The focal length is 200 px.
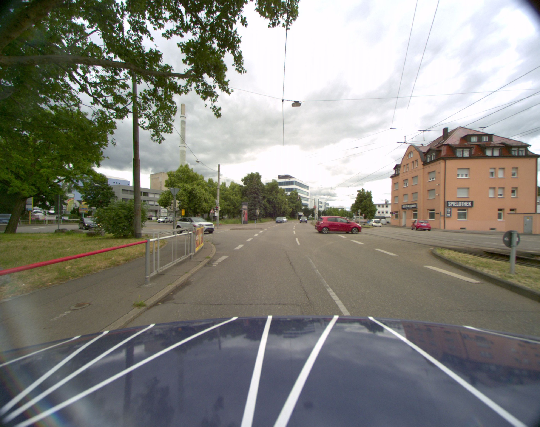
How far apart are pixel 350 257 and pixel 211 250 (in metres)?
6.45

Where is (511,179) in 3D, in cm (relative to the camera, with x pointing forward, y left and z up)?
(3143, -3864, 544)

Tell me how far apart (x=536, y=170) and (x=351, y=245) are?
4370cm

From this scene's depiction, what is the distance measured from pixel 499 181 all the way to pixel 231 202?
63072 mm

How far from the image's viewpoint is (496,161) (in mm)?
31660

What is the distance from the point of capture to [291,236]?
1585 centimetres

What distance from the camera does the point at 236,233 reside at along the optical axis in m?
19.1

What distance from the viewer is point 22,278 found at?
474cm

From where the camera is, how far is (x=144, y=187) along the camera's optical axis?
76159 mm

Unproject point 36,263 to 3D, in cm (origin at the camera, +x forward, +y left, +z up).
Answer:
(604, 724, -156)

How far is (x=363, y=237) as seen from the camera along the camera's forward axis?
1479 cm

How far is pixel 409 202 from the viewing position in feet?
132

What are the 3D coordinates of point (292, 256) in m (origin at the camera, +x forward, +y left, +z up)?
(8.23, -0.92, -1.83)

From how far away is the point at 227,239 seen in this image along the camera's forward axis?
14.5m

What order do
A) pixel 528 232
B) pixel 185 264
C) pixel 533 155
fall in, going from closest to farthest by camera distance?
1. pixel 185 264
2. pixel 528 232
3. pixel 533 155

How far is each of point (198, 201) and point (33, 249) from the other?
33946mm

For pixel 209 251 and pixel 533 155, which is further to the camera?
pixel 533 155

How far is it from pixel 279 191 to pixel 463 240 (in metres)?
52.7

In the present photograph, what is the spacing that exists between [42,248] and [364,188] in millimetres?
82040

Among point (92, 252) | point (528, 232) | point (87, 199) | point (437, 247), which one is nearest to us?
point (92, 252)

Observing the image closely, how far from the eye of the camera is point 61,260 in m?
6.47

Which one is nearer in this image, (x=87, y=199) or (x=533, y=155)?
(x=533, y=155)

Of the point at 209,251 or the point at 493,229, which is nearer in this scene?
the point at 209,251
